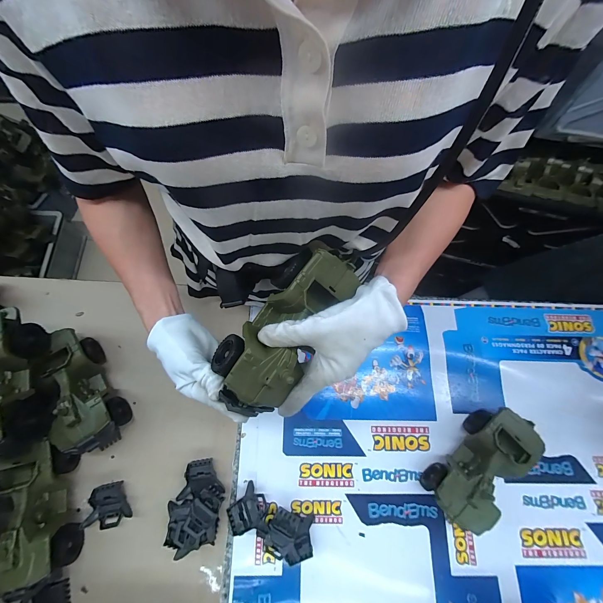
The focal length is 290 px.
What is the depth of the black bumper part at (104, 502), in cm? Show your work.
Endpoints: (87, 516), (132, 516)
Physical size ~ 6.6 cm
Size in pixels = 132 - 87 = 45 px
Distance = focal length * physical size / size in pixels = 290 * 6.6 / 45 = 42.5 cm
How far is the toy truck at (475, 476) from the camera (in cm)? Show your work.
Endpoints: (527, 420), (446, 520)
Physical size ~ 19.5 cm
Size in pixels = sqrt((527 - 446)**2 + (520 - 420)**2) = 129 px
Distance = focal length * physical size / size in pixels = 290 * 19.5 / 129 = 43.8 cm
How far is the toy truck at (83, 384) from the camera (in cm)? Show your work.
Endpoints: (72, 328), (72, 454)
Physical size ~ 19.4 cm
Size in pixels = 454 - 328 = 126 px
Distance = focal length * physical size / size in pixels = 290 * 19.4 / 126 = 44.7 cm
